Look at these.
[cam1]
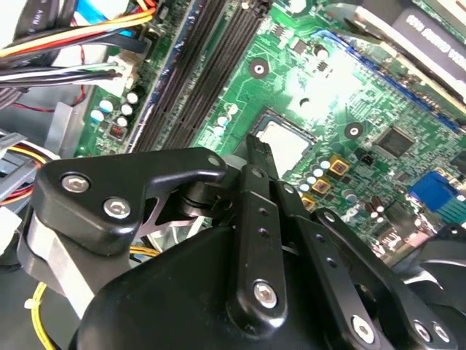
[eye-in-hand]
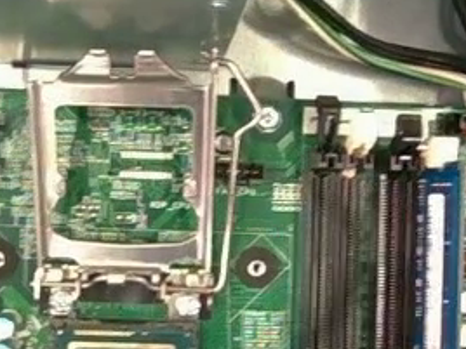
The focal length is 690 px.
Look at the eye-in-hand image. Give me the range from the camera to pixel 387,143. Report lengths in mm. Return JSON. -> {"answer_mm": 197}
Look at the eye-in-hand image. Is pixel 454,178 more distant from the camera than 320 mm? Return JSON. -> {"answer": false}
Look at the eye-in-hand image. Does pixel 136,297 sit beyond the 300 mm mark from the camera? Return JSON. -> {"answer": false}
